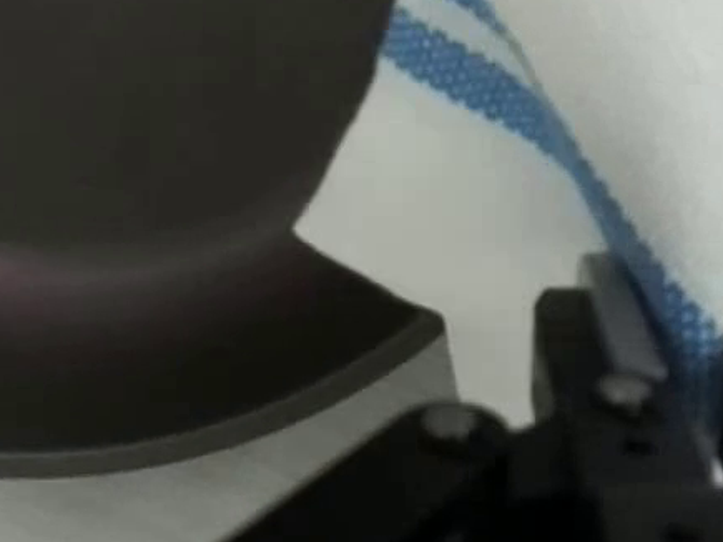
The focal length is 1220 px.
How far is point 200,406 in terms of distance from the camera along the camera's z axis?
11.94 inches

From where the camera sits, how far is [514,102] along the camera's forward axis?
0.564ft

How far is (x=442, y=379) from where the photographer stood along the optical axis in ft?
1.143

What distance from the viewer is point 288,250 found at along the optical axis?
1.072 ft

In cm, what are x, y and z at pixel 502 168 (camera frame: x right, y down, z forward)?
(2.1, -1.5, 17.8)

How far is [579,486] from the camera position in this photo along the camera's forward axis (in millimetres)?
115

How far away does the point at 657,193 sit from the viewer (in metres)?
0.156

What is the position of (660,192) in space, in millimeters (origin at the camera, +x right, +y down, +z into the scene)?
(39, -10, 156)

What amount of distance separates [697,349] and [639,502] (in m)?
0.053

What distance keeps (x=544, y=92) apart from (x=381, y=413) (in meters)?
0.200

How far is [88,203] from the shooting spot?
0.339 m

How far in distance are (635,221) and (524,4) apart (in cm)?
3.3

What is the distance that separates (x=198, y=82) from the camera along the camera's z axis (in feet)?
1.067

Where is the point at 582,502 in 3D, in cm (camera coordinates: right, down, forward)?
(2.0, 2.1, 11.2)

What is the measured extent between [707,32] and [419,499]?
0.076 meters

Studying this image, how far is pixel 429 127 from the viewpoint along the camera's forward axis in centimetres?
18.0

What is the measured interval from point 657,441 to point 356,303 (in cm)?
18.4

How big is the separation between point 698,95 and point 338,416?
0.218 m
